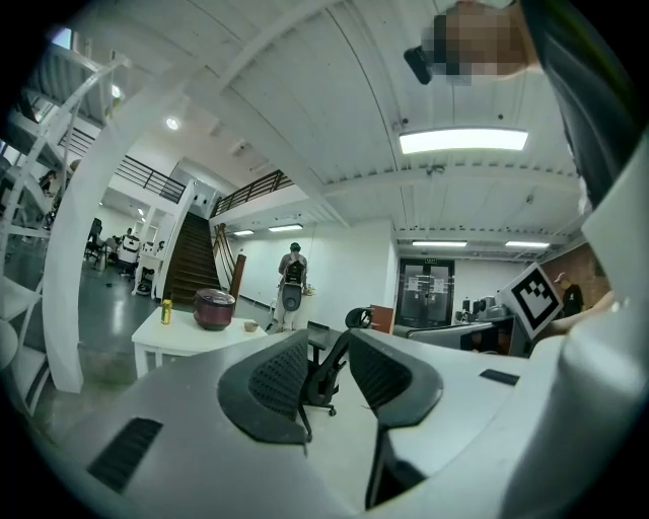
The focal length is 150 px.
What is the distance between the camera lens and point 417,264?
4878 millimetres

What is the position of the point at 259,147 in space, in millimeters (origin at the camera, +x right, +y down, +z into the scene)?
(-821, -1326, 1509)

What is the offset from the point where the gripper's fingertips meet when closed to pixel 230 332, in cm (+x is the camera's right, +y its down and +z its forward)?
(-63.6, 43.7, 72.4)

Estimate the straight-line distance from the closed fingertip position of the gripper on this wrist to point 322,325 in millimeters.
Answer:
3416

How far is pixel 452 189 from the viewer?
1.806m

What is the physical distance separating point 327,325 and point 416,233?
119.52 inches

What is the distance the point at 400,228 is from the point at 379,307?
199.4cm

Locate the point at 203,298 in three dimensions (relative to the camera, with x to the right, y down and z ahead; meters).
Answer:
(-0.737, 0.244, 0.744)

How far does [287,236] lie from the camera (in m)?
4.461

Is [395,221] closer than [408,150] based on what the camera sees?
No

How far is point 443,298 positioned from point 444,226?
2.658m

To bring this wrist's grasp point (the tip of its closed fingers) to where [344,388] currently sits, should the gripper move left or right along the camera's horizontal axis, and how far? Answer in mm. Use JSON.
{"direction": "right", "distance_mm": 194}

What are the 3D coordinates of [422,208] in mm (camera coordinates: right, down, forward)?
(1748, -912, 2484)

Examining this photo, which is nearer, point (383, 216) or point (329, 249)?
point (383, 216)

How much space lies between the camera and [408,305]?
184.81 inches

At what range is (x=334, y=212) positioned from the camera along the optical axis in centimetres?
291.7

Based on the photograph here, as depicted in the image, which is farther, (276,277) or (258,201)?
(276,277)

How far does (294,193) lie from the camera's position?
2767mm

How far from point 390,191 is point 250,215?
10.961 ft

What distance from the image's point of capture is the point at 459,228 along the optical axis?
2.759 metres

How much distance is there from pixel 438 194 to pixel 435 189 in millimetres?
140

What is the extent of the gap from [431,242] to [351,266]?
1.822 metres

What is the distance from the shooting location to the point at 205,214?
21.628ft

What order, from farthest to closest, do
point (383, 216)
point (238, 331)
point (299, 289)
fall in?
point (383, 216) → point (299, 289) → point (238, 331)

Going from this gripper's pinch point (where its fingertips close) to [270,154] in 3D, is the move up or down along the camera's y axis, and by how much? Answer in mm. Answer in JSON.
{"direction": "up", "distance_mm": 1356}

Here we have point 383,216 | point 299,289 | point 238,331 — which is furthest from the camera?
point 383,216

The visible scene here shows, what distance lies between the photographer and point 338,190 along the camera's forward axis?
229.4 centimetres
